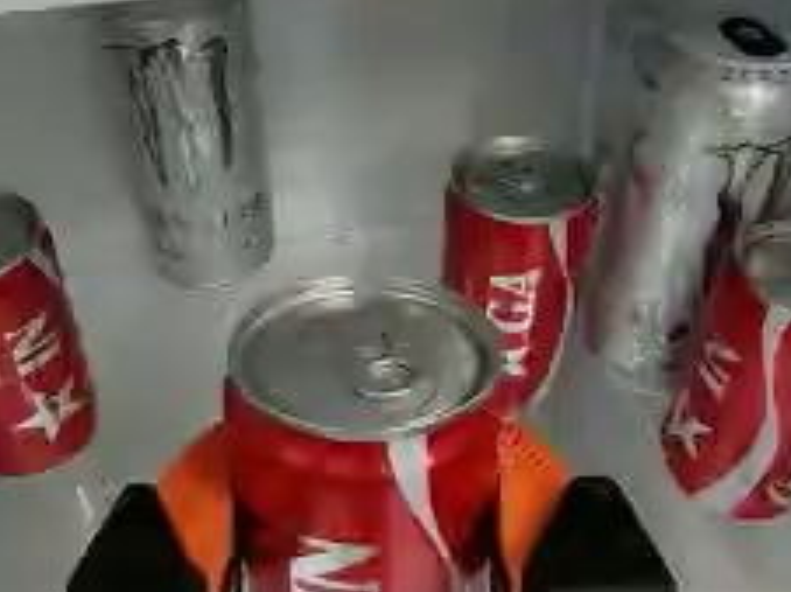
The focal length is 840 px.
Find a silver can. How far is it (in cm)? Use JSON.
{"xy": [180, 57], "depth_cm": 33.4}
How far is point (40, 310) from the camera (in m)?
0.295
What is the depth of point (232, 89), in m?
0.357
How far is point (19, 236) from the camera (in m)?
0.291
